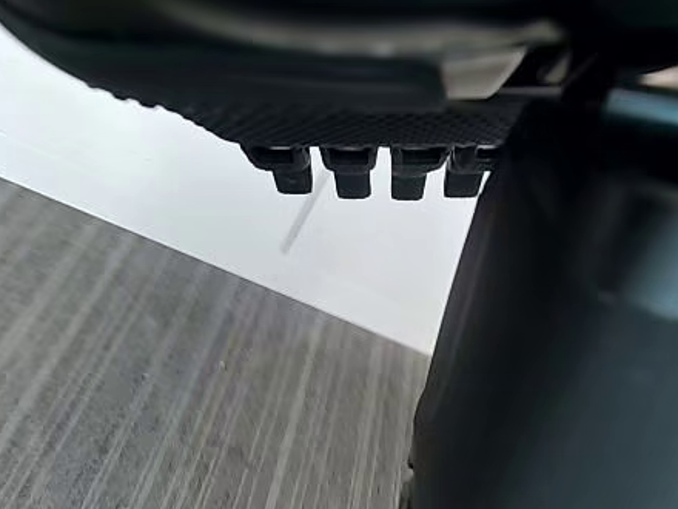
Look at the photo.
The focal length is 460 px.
Input: What's the distance to point [111, 401] from the camera position? In cm, please.
Output: 58.9 cm.
Input: i need the depth for point [658, 267]
In cm, please.
Output: 3.9 cm.
Input: Tell me which of point [381, 213] and point [228, 242] sits nearer to the lens.
Output: Point [381, 213].
Input: Estimate depth: point [268, 380]. In cm, please.
Output: 68.9 cm.
Input: Distance of point [111, 401] relative to point [381, 213]? In cm, please.
Output: 41.9 cm.
Input: 190 cm — is point [225, 287] closer than that to the camera? Reply YES or NO.
Output: YES.
Input: Find the depth of point [385, 386]. In cm, please.
Output: 76.0 cm.
